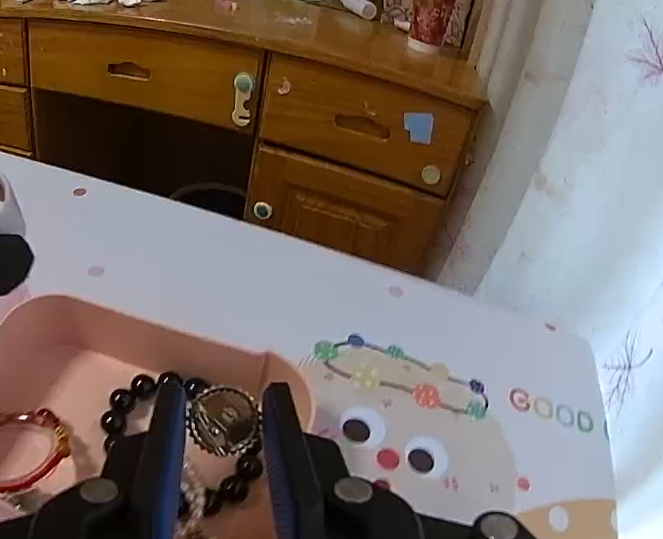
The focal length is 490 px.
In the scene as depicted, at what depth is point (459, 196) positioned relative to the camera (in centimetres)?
79.5

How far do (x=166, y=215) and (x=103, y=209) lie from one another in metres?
0.06

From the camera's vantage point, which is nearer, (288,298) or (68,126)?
(288,298)

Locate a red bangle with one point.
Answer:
(10, 451)

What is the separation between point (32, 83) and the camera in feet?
2.58

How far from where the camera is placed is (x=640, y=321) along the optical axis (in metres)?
0.34

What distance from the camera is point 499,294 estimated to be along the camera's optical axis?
1.560 feet

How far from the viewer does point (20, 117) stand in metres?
0.83

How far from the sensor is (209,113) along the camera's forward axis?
30.61 inches

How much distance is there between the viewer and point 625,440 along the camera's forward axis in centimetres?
30.5

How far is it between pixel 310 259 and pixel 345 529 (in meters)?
0.33

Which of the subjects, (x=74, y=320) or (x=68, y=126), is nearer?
(x=74, y=320)

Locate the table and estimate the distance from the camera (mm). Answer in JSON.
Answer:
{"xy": [181, 255], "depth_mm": 366}

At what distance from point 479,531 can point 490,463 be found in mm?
249

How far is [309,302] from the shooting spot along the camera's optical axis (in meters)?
0.36

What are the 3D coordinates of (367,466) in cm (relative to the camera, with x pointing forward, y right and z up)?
(26.9, 2.5, -11.4)

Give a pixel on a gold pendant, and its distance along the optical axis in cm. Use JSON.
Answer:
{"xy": [223, 420], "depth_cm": 11.9}

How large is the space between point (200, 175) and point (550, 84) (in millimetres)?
962

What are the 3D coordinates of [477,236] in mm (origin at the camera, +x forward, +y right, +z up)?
(638, 199, 44)

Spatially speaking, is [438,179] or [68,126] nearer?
[438,179]
